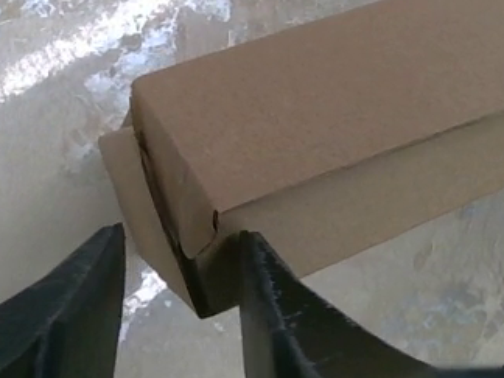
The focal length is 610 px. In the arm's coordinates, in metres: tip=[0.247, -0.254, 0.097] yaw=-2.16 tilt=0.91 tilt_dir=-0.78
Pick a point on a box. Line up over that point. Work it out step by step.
Box: at (325, 136)
Going straight down, the gripper lands at: (180, 242)
Gap right in the picture ≈ 0.031 m
Gap up in the picture ≈ 0.026 m
Picture right, in the arm's axes = (cos(yaw), sin(yaw)) = (cos(-2.16), sin(-2.16)) = (-0.556, -0.831)
Picture up, in the arm's axes = (-sin(yaw), cos(yaw)) = (0.831, -0.556)
Move = gap right × picture right + gap up × picture up = 0.031 × (-0.556, -0.831) + 0.026 × (0.831, -0.556) = (0.004, -0.040) m
New position = tip + move = (0.247, -0.254) + (0.004, -0.040) = (0.251, -0.294) m
Length of the move = √(0.004² + (-0.040)²) = 0.040 m
Lined up before the move (within 0.02 m)? 0.040 ≥ 0.02, so no
